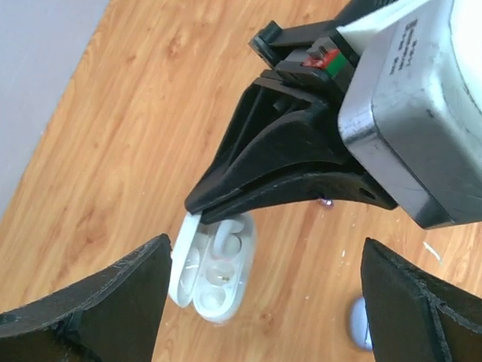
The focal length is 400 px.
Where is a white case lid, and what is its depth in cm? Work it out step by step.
Location: (213, 251)
Endpoints: (199, 314), (220, 221)
Size in the image = sqrt((220 - 199)**2 + (314 - 221)**2) = 95 px
Actual size ~ 5.1 cm
Distance = focal length * actual size / size in the image = 400 * 5.1 / 95 = 21.5 cm
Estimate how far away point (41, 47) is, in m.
0.573
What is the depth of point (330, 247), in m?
0.502
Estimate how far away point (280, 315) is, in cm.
49.1
